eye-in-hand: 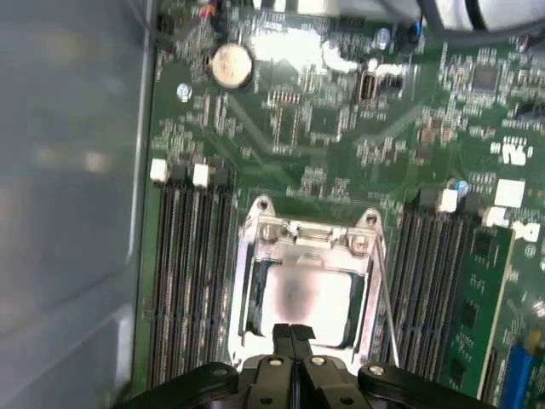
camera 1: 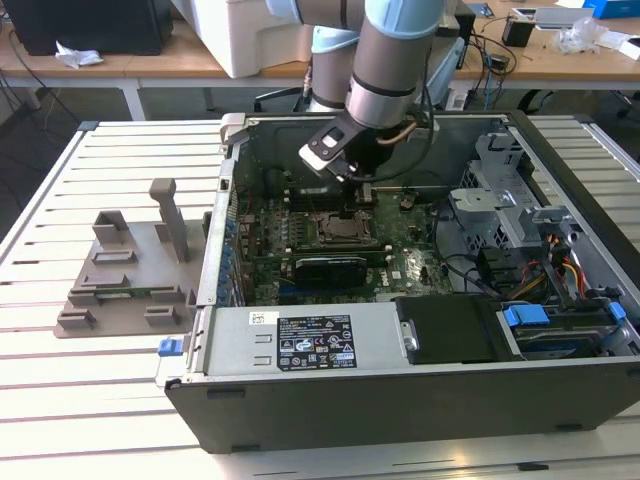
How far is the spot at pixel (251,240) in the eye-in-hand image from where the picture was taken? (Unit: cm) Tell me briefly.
Roughly 17.8 cm from the viewpoint.
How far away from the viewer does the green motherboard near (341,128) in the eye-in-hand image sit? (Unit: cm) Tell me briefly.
The camera is 17.1 cm from the green motherboard near (341,128) in the eye-in-hand image.
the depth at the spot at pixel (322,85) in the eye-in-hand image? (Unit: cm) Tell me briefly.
16.9 cm, roughly.
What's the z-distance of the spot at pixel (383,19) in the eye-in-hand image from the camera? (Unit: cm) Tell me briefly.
Estimated at 16.4 cm.
